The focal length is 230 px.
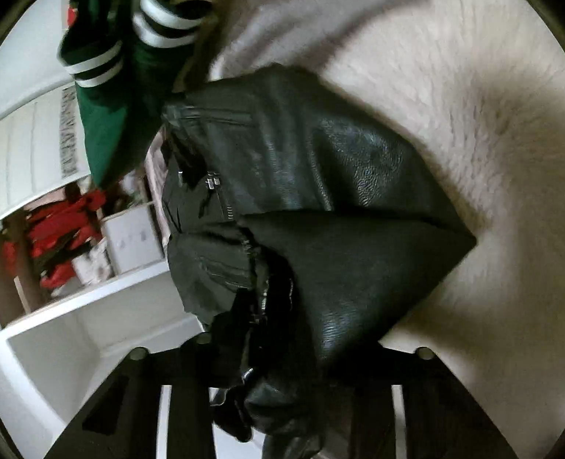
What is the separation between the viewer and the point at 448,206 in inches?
3.17

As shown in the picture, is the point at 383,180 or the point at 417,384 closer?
the point at 417,384

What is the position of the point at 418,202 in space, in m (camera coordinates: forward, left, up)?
(0.085, -0.058, 0.012)

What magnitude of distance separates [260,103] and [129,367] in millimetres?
144

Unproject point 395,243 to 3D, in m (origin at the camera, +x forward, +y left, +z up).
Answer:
(0.077, -0.042, -0.005)

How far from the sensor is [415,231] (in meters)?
0.08

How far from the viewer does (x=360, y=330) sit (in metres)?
0.08

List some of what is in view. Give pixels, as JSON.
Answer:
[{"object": "green striped-cuff garment", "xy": [110, 98]}]

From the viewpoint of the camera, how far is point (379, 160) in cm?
9.0

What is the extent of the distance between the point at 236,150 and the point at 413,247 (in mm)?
124

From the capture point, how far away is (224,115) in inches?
5.65

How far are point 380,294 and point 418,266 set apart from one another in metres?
0.02

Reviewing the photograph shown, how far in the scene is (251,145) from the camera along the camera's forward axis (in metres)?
0.14

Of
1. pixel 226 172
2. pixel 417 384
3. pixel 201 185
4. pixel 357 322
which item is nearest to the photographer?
pixel 417 384

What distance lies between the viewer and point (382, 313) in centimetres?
7.5

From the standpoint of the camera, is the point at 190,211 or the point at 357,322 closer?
the point at 357,322

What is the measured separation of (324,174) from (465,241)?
0.07 metres

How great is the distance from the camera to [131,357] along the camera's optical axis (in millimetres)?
60
